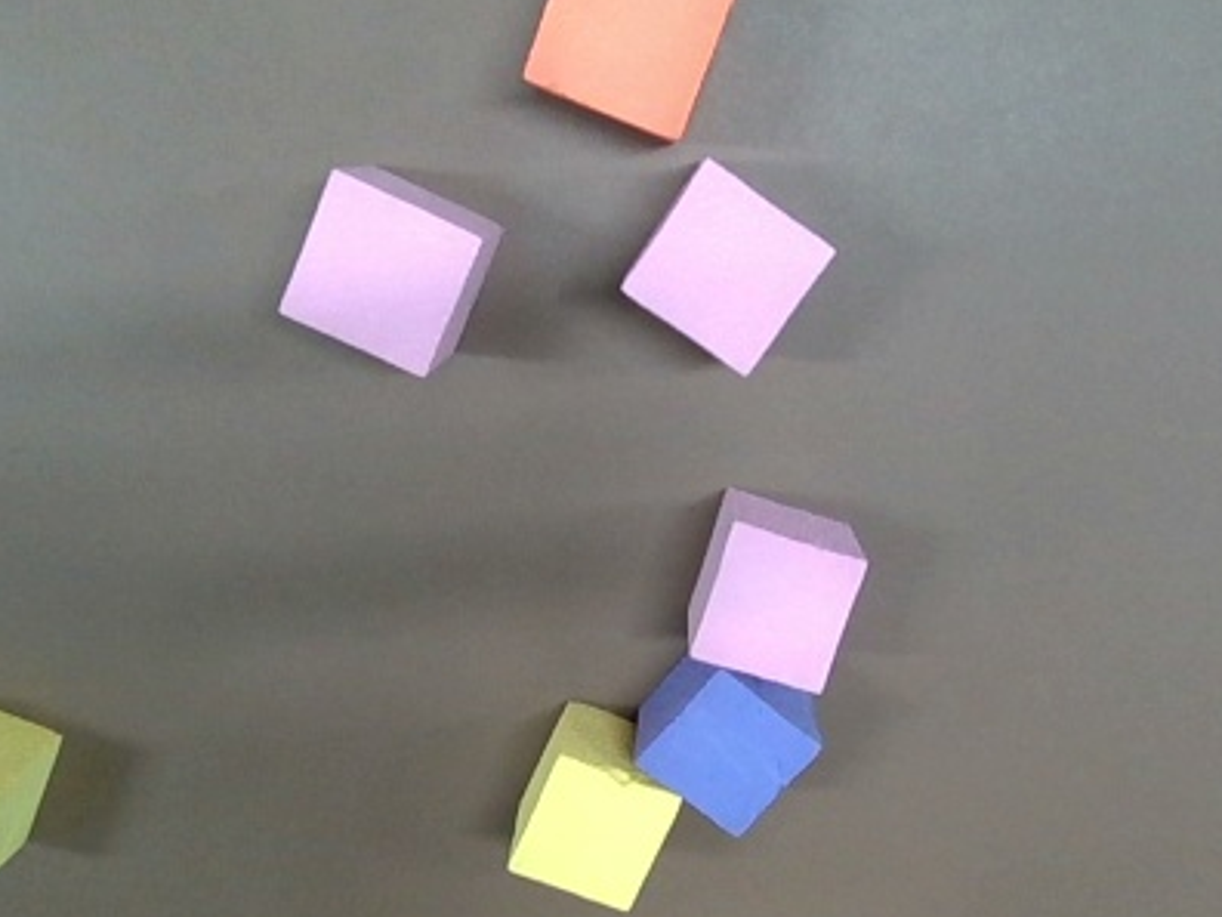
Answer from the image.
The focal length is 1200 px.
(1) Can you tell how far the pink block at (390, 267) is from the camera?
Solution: The pink block at (390, 267) sits about 44.6 centimeters away.
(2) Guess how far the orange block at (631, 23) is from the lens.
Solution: The depth is 43.0 centimeters.
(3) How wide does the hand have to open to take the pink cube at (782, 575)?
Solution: 6.2 centimeters, roughly.
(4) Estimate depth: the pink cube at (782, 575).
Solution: The pink cube at (782, 575) sits about 49.3 centimeters away.
